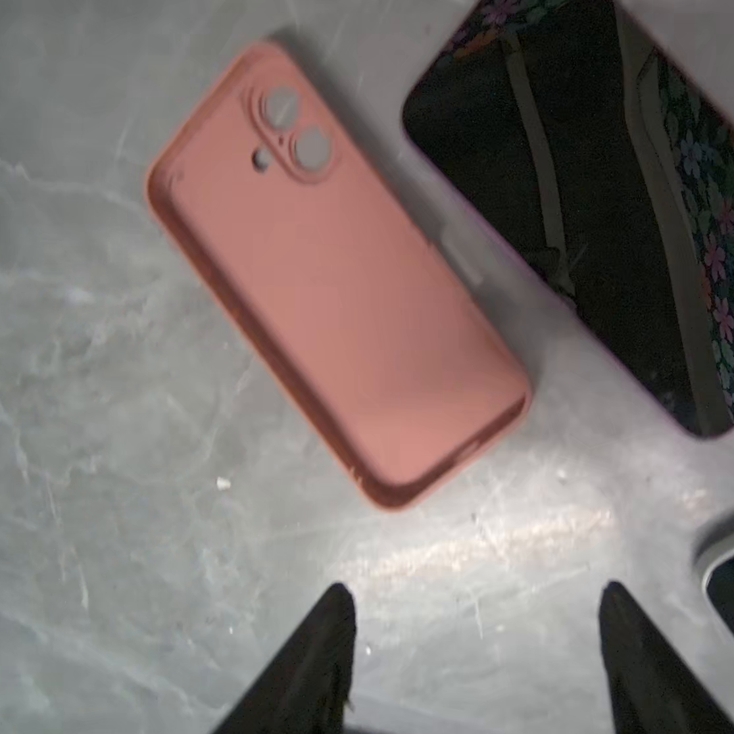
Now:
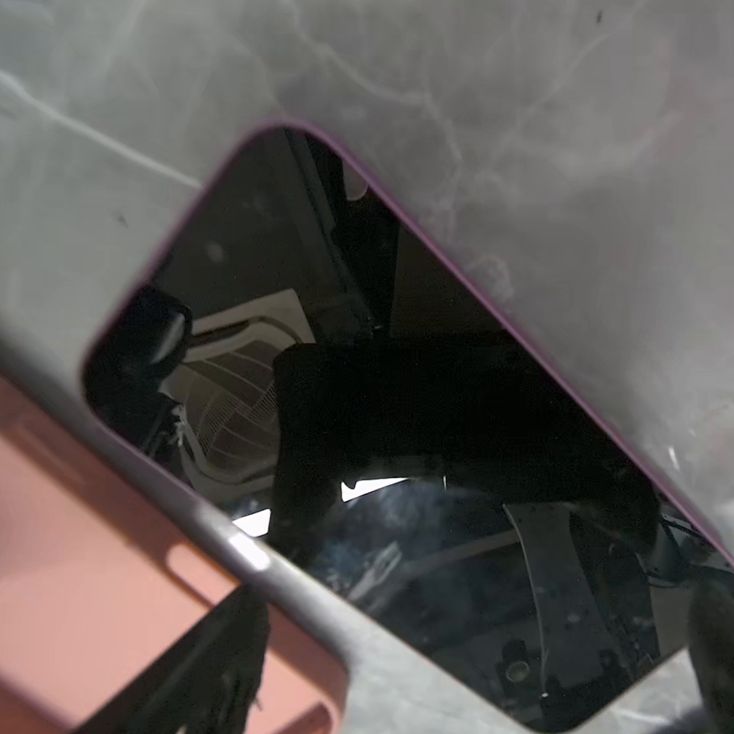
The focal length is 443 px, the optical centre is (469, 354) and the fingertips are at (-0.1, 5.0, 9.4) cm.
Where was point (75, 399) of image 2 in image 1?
[391, 139]
